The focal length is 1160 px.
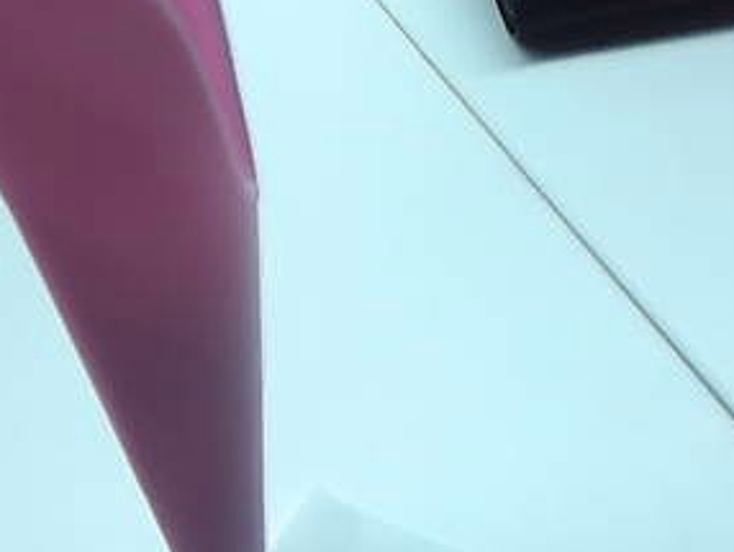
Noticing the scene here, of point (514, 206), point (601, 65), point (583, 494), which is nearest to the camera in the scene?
point (583, 494)

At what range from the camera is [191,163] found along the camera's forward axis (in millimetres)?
142

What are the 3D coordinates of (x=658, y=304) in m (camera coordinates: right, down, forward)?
(0.082, 0.008, 0.338)

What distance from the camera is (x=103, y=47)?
129mm

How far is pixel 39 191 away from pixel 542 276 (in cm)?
22.9

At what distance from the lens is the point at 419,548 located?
11.21 inches

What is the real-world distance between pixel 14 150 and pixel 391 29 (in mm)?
337

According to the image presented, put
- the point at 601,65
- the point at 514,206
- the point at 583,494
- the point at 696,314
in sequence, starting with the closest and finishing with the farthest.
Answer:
the point at 583,494 → the point at 696,314 → the point at 514,206 → the point at 601,65

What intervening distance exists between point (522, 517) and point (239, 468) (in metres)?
0.124

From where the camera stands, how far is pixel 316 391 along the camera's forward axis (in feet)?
1.063

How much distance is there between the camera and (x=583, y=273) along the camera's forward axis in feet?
1.149

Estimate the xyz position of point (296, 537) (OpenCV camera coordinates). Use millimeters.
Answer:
(-17, 64, 290)

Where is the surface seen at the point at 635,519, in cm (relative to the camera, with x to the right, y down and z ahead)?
(6.4, 5.8, 28.7)

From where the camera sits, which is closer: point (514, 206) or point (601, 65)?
point (514, 206)

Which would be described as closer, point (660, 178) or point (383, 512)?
point (383, 512)

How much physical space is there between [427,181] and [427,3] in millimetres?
115

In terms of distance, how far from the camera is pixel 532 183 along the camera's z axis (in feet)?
1.261

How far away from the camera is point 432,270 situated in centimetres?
35.6

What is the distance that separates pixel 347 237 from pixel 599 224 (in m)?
0.078

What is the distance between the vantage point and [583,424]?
30.9 cm

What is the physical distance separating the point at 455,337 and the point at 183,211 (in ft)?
0.646

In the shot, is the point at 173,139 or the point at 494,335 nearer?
the point at 173,139

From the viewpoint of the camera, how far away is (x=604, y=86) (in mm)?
419
